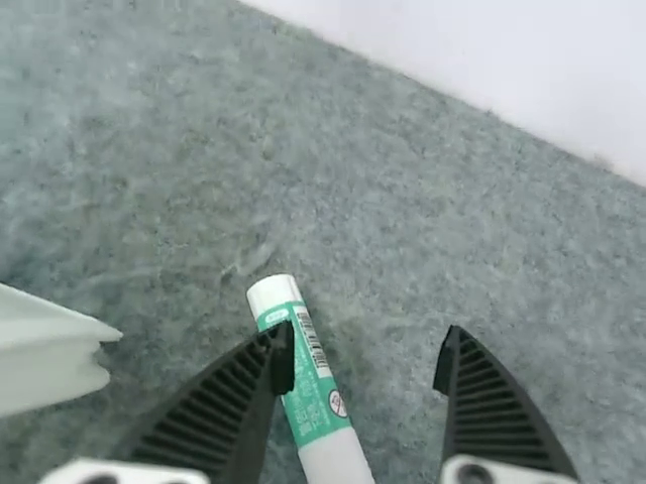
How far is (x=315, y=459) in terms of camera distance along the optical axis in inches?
5.62

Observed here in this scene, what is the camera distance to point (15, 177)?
0.199 metres

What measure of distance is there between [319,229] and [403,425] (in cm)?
8.8

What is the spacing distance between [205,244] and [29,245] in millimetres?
68

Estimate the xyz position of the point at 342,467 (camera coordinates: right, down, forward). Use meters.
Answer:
(0.003, 0.070, 0.141)

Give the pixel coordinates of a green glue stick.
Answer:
(298, 374)

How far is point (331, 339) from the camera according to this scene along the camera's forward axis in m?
0.180

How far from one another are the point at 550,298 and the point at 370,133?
0.393ft

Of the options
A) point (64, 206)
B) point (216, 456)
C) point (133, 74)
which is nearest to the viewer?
point (216, 456)

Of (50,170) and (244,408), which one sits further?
(50,170)

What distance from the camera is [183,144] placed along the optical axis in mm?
220

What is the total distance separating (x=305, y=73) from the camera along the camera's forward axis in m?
0.258

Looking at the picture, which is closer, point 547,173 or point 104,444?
point 104,444

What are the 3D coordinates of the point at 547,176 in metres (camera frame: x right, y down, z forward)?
(0.116, -0.036, 0.247)

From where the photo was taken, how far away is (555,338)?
0.646ft

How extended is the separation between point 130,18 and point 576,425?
0.991ft

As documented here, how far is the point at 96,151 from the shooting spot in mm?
211

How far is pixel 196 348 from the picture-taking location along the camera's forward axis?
6.71 inches
